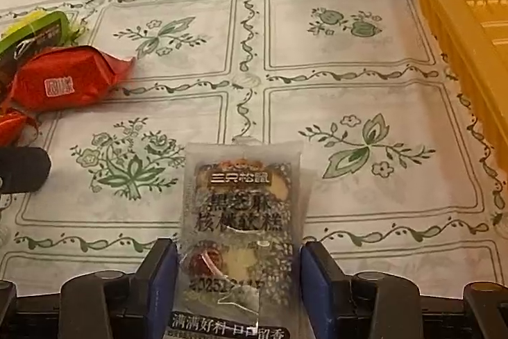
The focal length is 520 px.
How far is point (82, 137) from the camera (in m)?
0.226
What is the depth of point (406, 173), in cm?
19.1
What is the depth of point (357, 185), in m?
0.190
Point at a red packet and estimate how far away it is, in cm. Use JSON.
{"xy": [66, 76], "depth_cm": 22.5}
